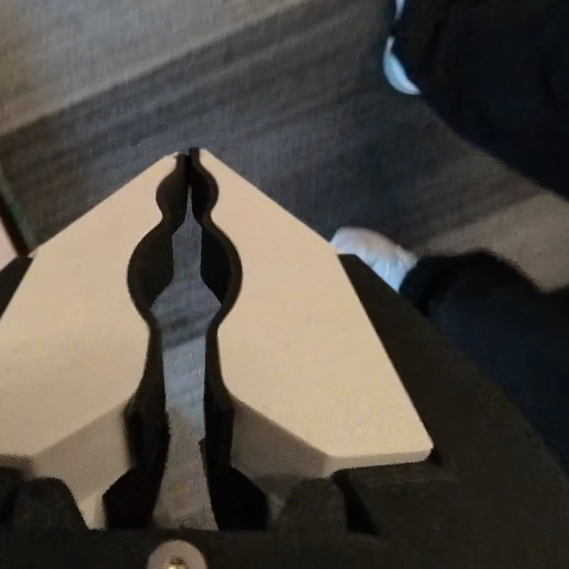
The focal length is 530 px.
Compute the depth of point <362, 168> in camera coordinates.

923 millimetres.

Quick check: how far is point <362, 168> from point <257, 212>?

848 millimetres.

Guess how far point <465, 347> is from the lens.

492 millimetres.

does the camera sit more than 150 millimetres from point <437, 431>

No.

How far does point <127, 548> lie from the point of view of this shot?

55 millimetres.

